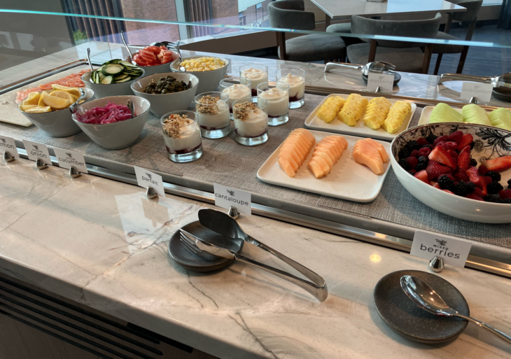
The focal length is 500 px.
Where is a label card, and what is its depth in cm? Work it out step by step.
Position in the image: (440, 248)
Edges: (413, 241), (467, 253)
Size in pixels = √((467 - 413)² + (253 - 241)²) = 55 px
Real size ≈ 8.6 cm
Distance from the camera = focal length · real size / size in pixels = 500 · 8.6 / 55 = 78.2 cm
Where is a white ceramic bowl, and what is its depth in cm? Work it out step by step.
Position in the image: (115, 129)
Edges: (82, 130), (148, 114)
Size in pixels = √((148 - 82)² + (130 - 114)²) = 68 px
Real size ≈ 14.4 cm
Distance from the camera = focal length · real size / size in pixels = 500 · 14.4 / 68 = 105.9 cm
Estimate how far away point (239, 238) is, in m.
0.838
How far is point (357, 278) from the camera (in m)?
0.784
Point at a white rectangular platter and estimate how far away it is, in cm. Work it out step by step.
Position in the image: (335, 181)
Edges: (258, 171), (384, 177)
Size in pixels = √((384 - 258)² + (177 - 171)²) = 126 px
Real size ≈ 23.3 cm
Distance from the camera = focal length · real size / size in pixels = 500 · 23.3 / 126 = 92.5 cm
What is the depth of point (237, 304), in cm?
75.5
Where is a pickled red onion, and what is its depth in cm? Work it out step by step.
Position in the image: (106, 115)
Edges: (76, 118), (136, 115)
Size in pixels = √((136 - 76)² + (118 - 115)²) = 60 px
Real size ≈ 12.6 cm
Distance from the camera = focal length · real size / size in pixels = 500 · 12.6 / 60 = 105.0 cm
